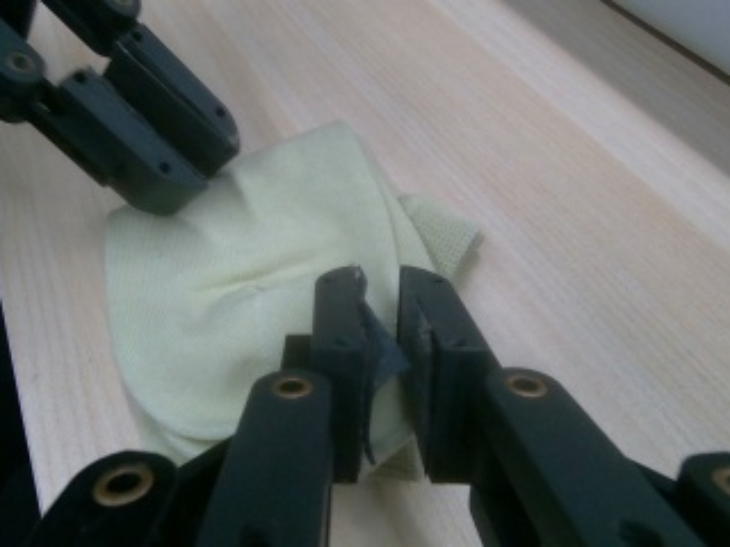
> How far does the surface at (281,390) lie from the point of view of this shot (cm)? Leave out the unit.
6.4
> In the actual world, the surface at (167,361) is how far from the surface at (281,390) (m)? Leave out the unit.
0.048
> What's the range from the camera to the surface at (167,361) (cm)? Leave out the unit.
10.1
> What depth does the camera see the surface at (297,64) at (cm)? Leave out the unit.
19.4
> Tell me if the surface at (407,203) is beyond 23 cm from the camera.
no
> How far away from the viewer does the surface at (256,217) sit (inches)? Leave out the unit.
5.1
